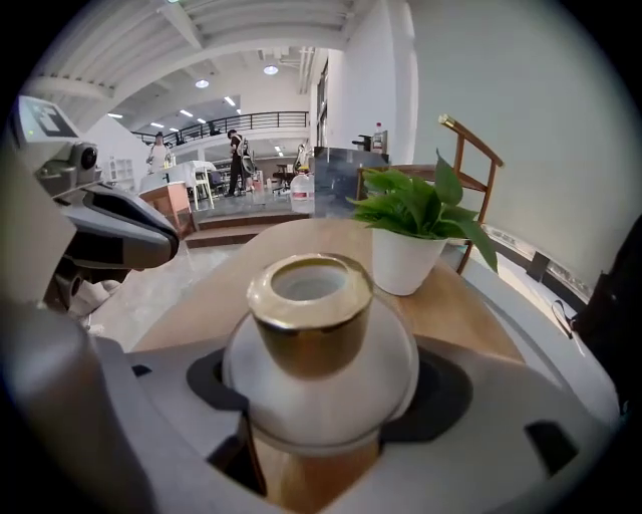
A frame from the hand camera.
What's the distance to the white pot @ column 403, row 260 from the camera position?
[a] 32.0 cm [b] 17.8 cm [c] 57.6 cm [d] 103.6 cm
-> b
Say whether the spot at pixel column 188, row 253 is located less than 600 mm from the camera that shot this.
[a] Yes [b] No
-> b
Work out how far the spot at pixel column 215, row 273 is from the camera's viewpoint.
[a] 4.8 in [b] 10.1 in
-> b
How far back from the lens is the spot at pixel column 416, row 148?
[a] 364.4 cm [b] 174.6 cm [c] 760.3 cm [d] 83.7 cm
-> d
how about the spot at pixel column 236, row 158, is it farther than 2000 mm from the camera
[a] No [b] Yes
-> b
